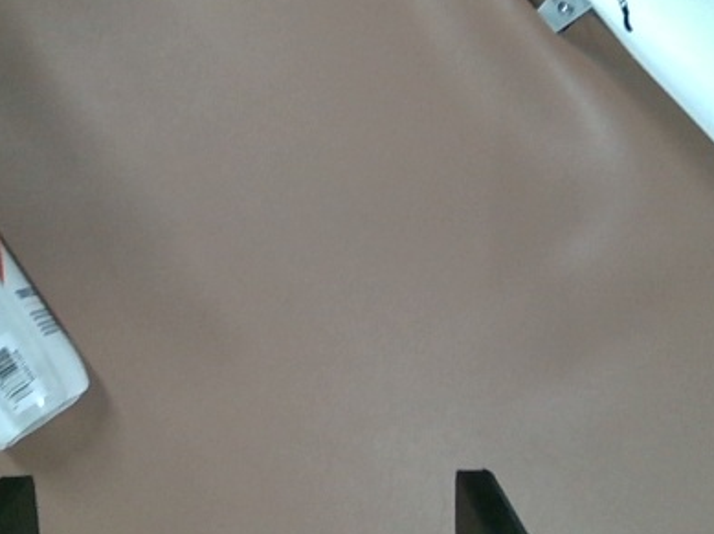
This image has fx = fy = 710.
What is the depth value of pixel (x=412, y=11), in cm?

51.9 cm

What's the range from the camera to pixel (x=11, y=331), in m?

0.404 m

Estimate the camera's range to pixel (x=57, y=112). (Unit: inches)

18.9 in

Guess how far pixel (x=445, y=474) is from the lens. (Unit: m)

0.495 m

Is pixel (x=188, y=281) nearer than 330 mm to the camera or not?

no

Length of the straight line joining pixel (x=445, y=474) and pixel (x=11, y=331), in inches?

11.6 in

